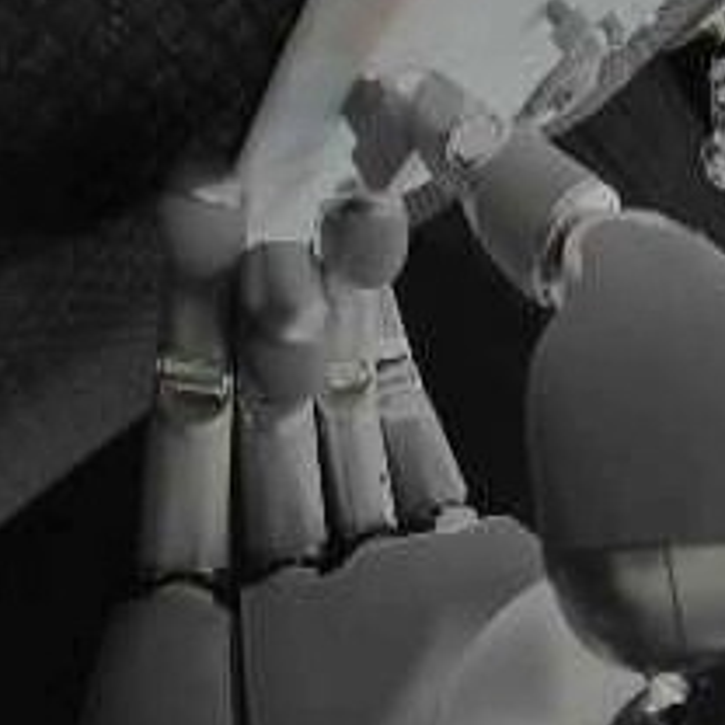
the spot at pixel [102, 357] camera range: 159 millimeters
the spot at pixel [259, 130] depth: 114 millimeters
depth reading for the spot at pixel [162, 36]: 72 millimeters
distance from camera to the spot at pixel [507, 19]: 112 millimeters
